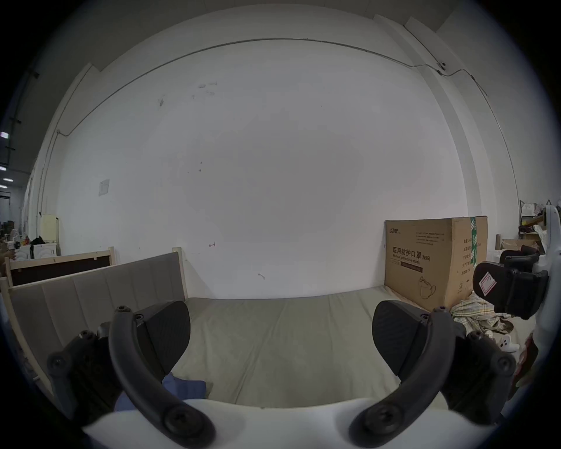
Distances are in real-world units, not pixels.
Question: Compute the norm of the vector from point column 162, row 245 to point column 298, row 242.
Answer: Around 102.5 centimeters

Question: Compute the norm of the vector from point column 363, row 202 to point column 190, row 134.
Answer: Around 144.0 centimeters

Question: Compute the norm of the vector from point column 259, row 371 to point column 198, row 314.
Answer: Around 56.3 centimeters

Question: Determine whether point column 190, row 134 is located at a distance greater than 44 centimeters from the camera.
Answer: Yes

